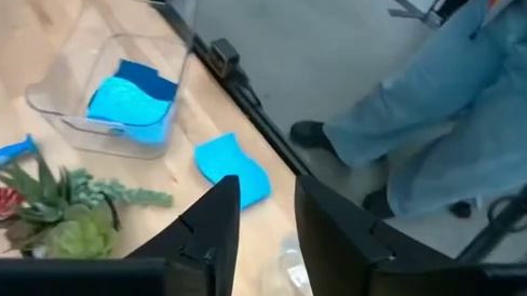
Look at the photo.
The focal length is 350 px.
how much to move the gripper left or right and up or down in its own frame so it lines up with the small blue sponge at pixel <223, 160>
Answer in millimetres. Left by 30mm, down by 147mm
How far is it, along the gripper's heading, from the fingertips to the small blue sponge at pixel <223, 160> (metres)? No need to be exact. 0.35m
